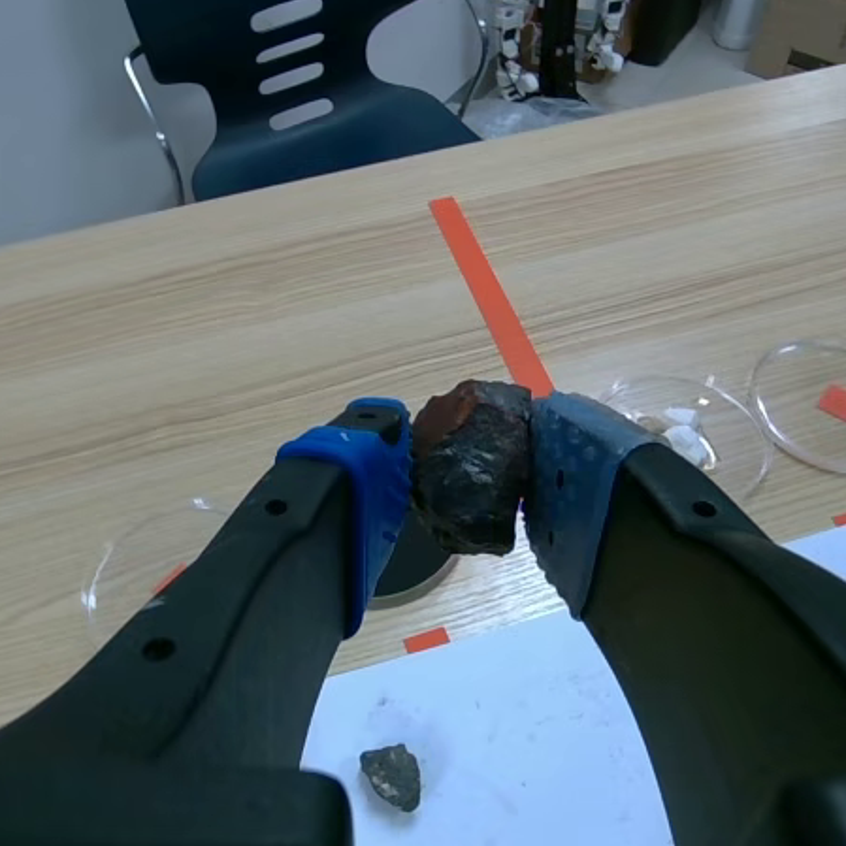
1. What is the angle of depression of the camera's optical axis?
51°
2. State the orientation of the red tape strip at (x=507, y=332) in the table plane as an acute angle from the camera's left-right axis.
74°
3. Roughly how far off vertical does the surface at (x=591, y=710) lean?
89°
